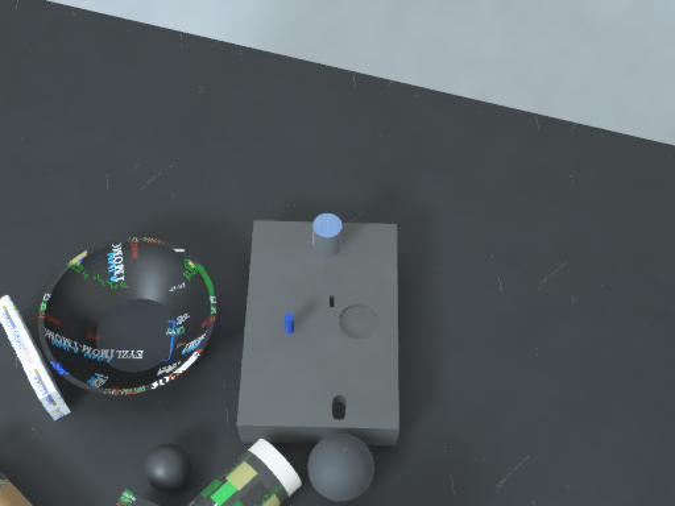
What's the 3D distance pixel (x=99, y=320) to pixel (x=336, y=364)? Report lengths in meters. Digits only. 0.24
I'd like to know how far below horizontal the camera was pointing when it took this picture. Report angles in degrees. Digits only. 59
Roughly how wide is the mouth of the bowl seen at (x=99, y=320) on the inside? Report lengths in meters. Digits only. 0.15
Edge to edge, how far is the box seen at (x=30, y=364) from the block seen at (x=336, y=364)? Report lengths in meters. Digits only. 0.16
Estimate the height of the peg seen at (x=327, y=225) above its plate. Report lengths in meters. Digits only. 0.04
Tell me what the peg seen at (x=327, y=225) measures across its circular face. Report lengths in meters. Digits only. 0.03
